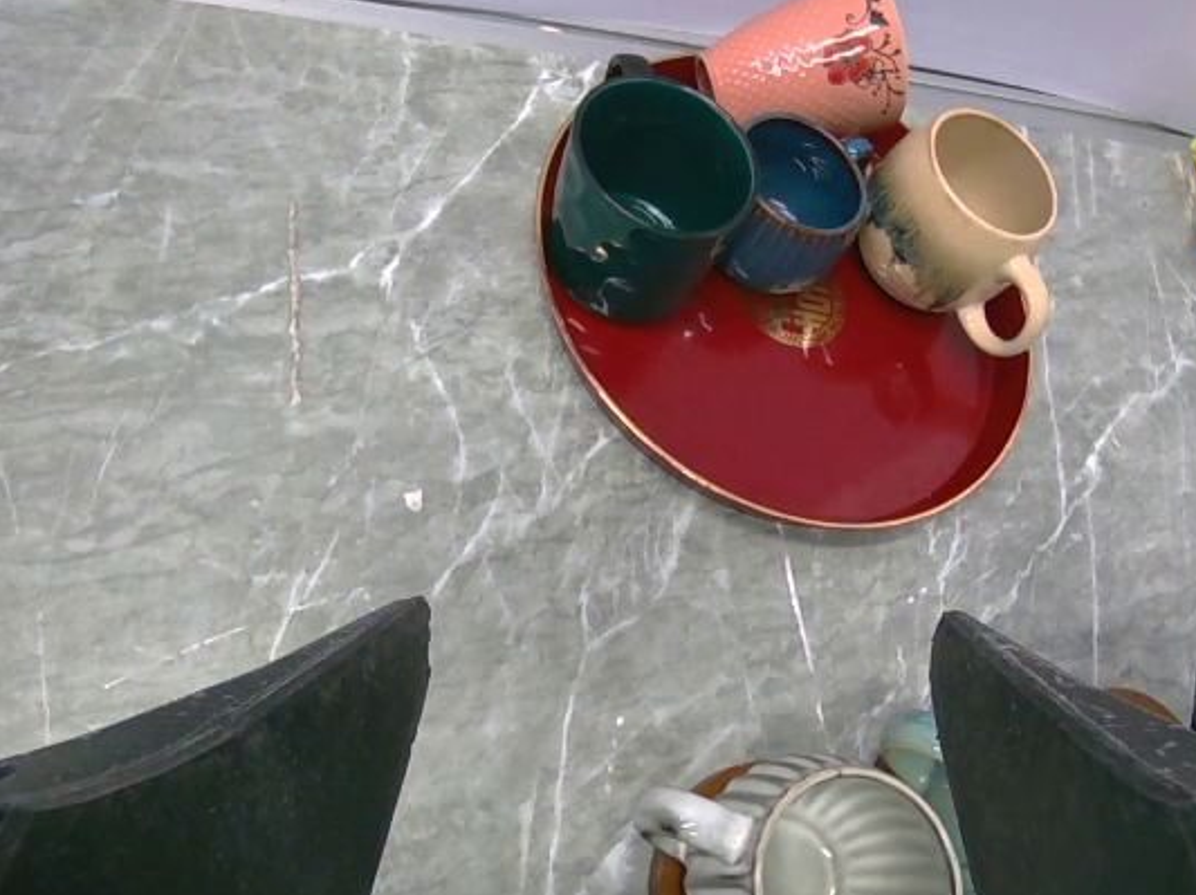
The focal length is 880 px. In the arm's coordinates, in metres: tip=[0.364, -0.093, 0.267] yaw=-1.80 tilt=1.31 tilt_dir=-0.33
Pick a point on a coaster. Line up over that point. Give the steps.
Coaster: at (667, 875)
Going straight down, the gripper lands at: (479, 787)
Offset right in the picture: about 0.080 m
Offset up in the picture: about -0.032 m
Picture right, in the arm's axes = (cos(yaw), sin(yaw)) = (cos(-1.80), sin(-1.80)) = (-0.227, -0.974)
Picture up, in the arm's axes = (-sin(yaw), cos(yaw)) = (0.974, -0.227)
Move = offset right * picture right + offset up * picture up = 0.080 * (-0.227, -0.974) + (-0.032) * (0.974, -0.227) = (-0.049, -0.071) m
New position = tip + move = (0.364, -0.093) + (-0.049, -0.071) = (0.315, -0.164) m
Length of the move = sqrt((-0.049)^2 + (-0.071)^2) = 0.086 m
Lined up before the move (within 0.02 m)? 0.086 >= 0.02, so no
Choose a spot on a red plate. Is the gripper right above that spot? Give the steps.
Red plate: at (829, 404)
Going straight down, the gripper lands at: (479, 787)
Offset right in the picture: about 0.164 m
Offset up in the picture: about 0.214 m
Picture right, in the arm's axes = (cos(yaw), sin(yaw)) = (cos(-1.80), sin(-1.80)) = (-0.227, -0.974)
Picture up, in the arm's axes = (-sin(yaw), cos(yaw)) = (0.974, -0.227)
Move = offset right * picture right + offset up * picture up = 0.164 * (-0.227, -0.974) + 0.214 * (0.974, -0.227) = (0.171, -0.208) m
New position = tip + move = (0.364, -0.093) + (0.171, -0.208) = (0.535, -0.301) m
Length of the move = sqrt(0.171^2 + (-0.208)^2) = 0.269 m
Lined up (within 0.02 m)? 0.269 >= 0.02, so no
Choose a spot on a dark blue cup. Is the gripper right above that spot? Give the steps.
Dark blue cup: at (813, 203)
Going straight down, the gripper lands at: (479, 787)
Offset right in the picture: about 0.141 m
Offset up in the picture: about 0.321 m
Picture right, in the arm's axes = (cos(yaw), sin(yaw)) = (cos(-1.80), sin(-1.80)) = (-0.227, -0.974)
Picture up, in the arm's axes = (-sin(yaw), cos(yaw)) = (0.974, -0.227)
Move = offset right * picture right + offset up * picture up = 0.141 * (-0.227, -0.974) + 0.321 * (0.974, -0.227) = (0.281, -0.210) m
New position = tip + move = (0.364, -0.093) + (0.281, -0.210) = (0.645, -0.303) m
Length of the move = sqrt(0.281^2 + (-0.210)^2) = 0.351 m
Lined up (within 0.02 m)? 0.351 >= 0.02, so no
